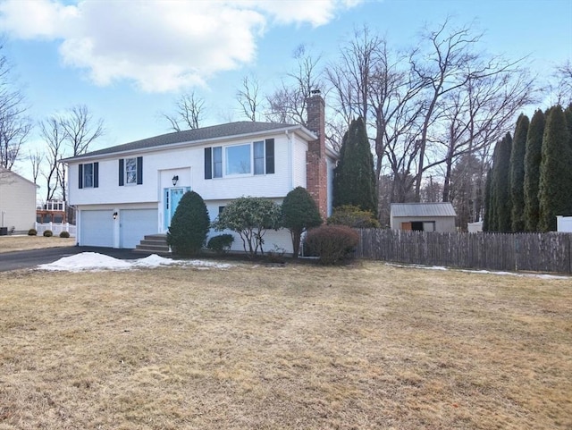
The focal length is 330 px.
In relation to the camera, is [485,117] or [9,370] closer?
[9,370]

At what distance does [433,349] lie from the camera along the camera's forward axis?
153 inches

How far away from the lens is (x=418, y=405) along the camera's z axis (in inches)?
106

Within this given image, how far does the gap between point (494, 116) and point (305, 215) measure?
2111cm

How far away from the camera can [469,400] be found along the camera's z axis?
2.77 meters

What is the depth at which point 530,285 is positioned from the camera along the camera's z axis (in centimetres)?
779

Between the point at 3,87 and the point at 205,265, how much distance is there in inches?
619

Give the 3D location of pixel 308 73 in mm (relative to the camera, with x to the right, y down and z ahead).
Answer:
(1941, -12026, 27969)

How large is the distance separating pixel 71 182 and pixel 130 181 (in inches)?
174

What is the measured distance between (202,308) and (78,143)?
40.4m

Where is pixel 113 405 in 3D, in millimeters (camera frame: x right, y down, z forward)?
(-1383, 1531, 2641)

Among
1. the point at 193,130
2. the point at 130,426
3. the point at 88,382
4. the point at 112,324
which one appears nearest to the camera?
the point at 130,426

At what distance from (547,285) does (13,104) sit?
78.8ft

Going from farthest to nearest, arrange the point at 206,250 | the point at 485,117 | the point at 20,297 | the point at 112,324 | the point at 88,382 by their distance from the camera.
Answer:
the point at 485,117 > the point at 206,250 > the point at 20,297 > the point at 112,324 > the point at 88,382

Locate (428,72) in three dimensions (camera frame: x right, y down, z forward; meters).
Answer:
(11.03, -10.99, 25.41)

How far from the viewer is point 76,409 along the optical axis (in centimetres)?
258

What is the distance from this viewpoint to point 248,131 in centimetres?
1316

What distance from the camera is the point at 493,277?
884cm

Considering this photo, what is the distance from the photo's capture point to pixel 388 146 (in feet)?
88.7

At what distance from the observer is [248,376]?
314cm

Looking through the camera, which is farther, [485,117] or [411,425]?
[485,117]

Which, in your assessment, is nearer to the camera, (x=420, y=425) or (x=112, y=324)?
(x=420, y=425)

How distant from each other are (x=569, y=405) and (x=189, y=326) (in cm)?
409
